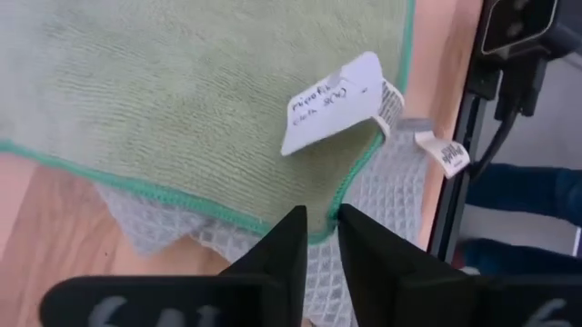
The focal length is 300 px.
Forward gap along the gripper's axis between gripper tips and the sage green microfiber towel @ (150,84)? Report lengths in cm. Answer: It's 5.8 cm.
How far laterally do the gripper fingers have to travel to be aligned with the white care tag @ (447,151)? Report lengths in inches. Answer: Roughly 3.4 in right.
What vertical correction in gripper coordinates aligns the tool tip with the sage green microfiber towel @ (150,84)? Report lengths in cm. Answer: Go 4.3 cm up.
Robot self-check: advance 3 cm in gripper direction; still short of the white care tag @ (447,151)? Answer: Yes.
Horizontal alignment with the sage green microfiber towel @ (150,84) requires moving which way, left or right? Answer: Left, judging by the image.
